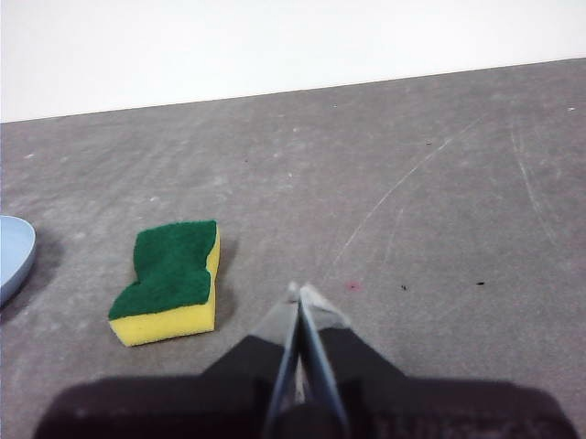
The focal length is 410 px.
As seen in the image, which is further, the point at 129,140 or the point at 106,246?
the point at 129,140

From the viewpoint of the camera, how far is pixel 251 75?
74.5 cm

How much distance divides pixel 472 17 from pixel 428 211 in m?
0.459

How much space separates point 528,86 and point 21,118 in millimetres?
920

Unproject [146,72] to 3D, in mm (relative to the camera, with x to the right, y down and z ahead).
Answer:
(-281, -267, 759)

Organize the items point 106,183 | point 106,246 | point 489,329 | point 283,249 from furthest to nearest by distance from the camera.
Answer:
point 106,183 → point 106,246 → point 283,249 → point 489,329

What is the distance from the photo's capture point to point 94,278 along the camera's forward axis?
36.0 centimetres

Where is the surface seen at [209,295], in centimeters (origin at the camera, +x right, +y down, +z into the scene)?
(-6.1, 5.2, 27.8)

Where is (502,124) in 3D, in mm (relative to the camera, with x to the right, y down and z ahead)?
(248, -115, 510)

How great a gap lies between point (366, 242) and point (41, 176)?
0.474 m

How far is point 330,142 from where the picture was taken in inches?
21.23

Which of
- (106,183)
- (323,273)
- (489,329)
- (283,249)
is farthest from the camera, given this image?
(106,183)

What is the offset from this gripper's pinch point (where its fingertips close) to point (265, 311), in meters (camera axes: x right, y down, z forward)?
(-0.025, 0.042, 0.165)

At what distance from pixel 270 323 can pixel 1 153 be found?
77.3 cm

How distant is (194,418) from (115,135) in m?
0.710

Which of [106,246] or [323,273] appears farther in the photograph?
[106,246]

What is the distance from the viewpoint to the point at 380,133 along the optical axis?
540mm

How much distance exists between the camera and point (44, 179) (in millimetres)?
563

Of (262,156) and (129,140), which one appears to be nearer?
(262,156)

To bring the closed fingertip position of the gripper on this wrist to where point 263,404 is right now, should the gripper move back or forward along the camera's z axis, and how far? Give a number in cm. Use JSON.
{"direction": "back", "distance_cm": 6.6}

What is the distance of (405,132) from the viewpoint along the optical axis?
0.532 m

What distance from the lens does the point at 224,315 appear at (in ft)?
0.990

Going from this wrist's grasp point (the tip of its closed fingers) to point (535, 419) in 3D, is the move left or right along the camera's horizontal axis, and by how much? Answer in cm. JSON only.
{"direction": "right", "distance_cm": 3.1}

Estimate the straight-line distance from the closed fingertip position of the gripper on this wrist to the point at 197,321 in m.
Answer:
0.166

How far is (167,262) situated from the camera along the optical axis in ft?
1.020

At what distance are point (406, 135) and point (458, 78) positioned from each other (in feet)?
0.806

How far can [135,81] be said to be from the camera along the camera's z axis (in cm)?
77.0
